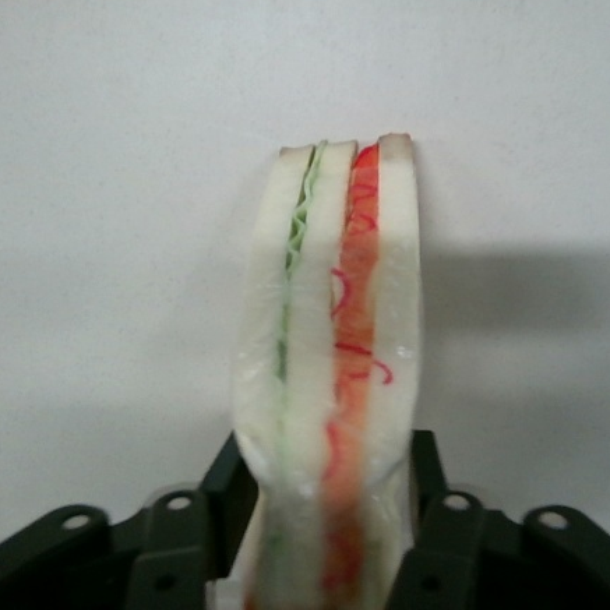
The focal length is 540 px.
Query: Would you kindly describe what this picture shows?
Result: A layered sandwich with green and orange-red fillings in clear wrapping stands between black gripper jaws against a plain, pale background.
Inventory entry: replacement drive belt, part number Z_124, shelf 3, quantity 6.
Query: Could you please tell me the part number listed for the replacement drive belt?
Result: Z_124
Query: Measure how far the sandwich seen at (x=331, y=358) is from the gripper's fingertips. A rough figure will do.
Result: 5 centimeters
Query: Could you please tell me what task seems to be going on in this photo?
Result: Gripping a wrapped sandwich
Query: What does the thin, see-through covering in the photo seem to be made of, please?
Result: Clear plastic
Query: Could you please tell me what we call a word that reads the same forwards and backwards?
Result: It is called a palindrome.
